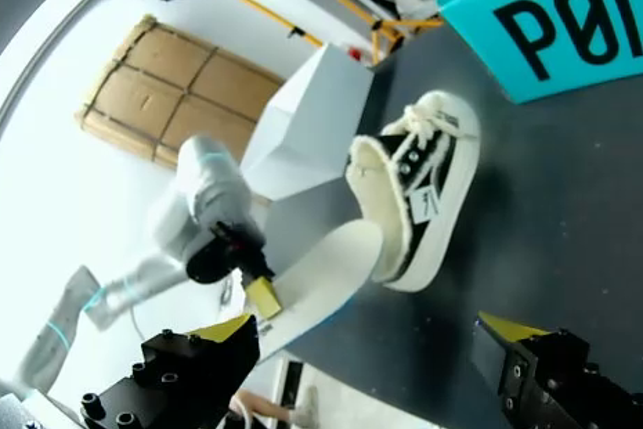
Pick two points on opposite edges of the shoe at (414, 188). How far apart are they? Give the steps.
Real size ≈ 13.5 cm
Endpoints: (349, 165), (460, 205)
Size in pixels = √((460 - 349)² + (205 - 165)²) = 118 px
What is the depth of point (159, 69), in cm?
122.4
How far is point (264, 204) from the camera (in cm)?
161.8
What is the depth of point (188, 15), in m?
1.417
